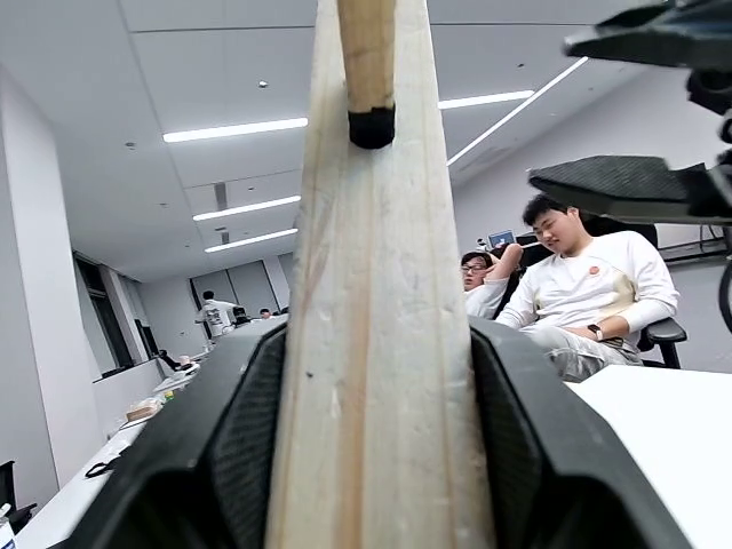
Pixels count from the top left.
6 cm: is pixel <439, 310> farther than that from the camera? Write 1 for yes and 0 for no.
1
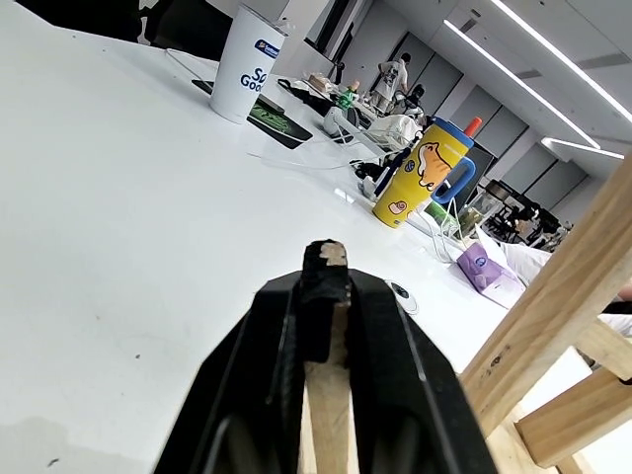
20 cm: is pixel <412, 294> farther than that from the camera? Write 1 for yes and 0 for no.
1
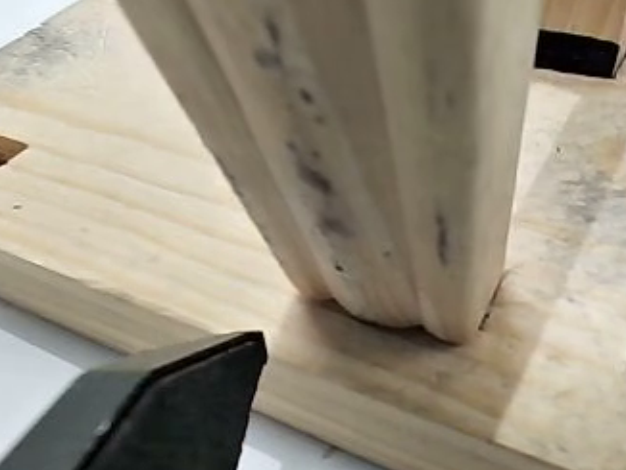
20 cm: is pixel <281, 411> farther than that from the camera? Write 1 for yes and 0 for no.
0
